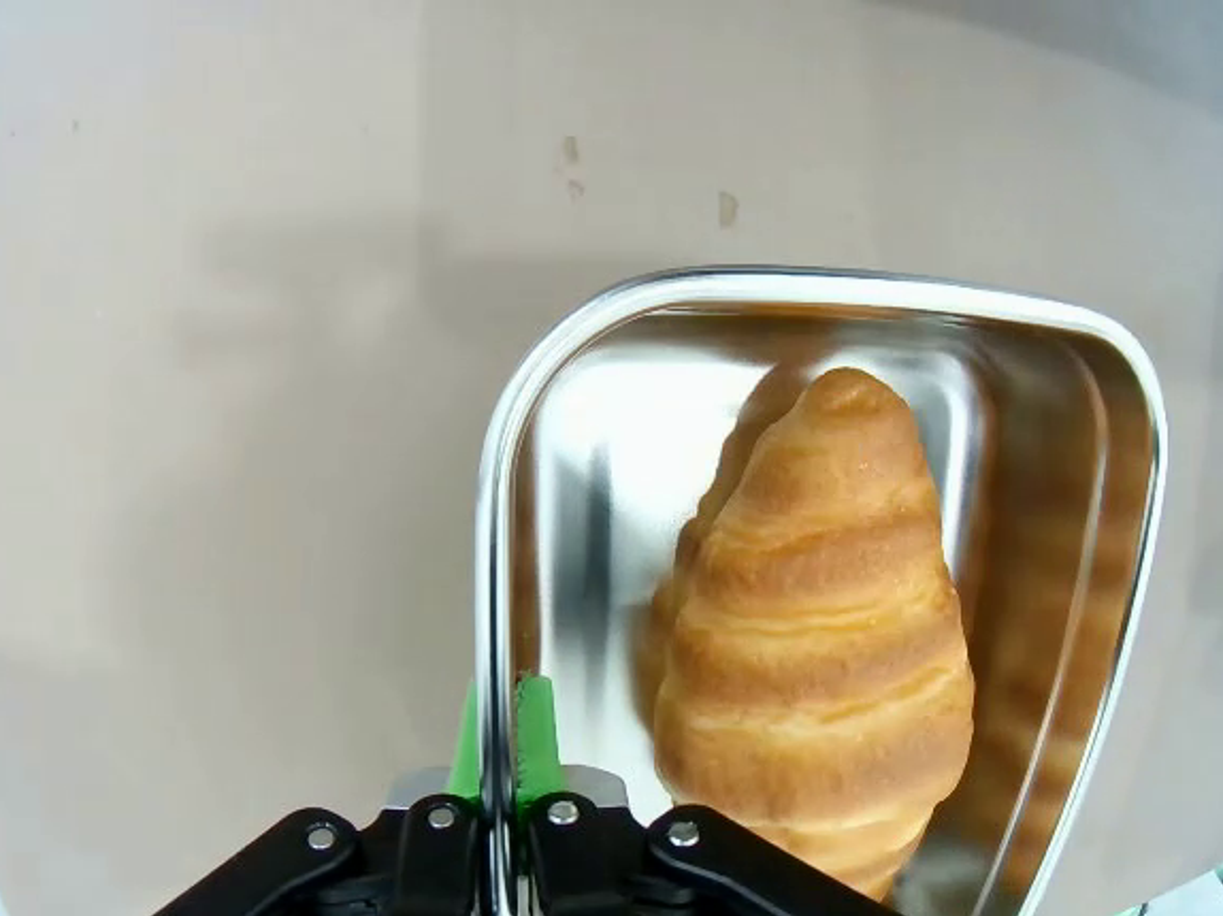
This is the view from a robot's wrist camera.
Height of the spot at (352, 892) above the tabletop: 18.4cm
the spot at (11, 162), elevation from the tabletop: 0.0cm
